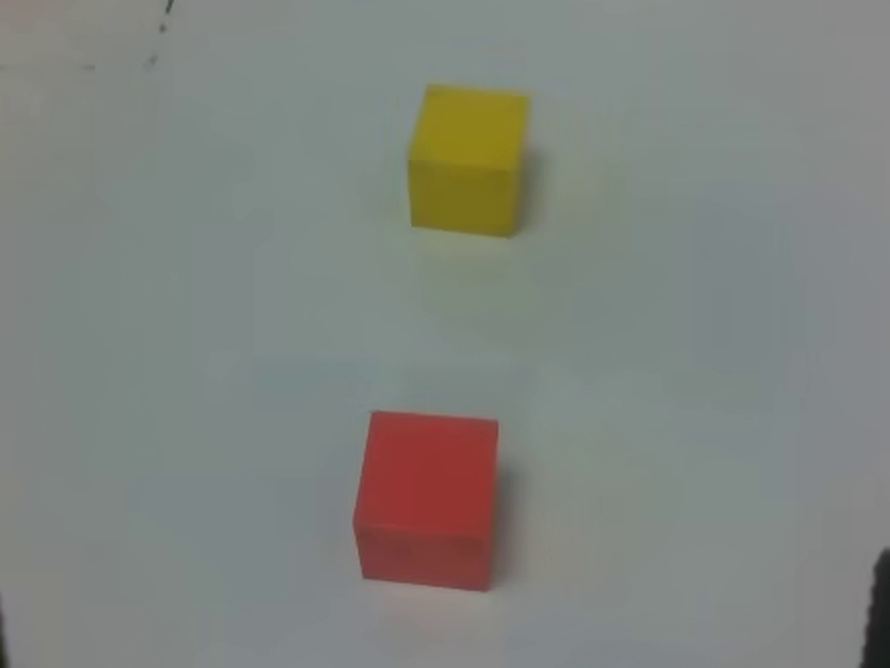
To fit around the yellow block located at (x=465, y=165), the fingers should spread 4.1 centimetres.
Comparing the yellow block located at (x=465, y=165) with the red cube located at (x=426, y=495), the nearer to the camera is the red cube.
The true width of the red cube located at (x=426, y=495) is 4.1 centimetres.
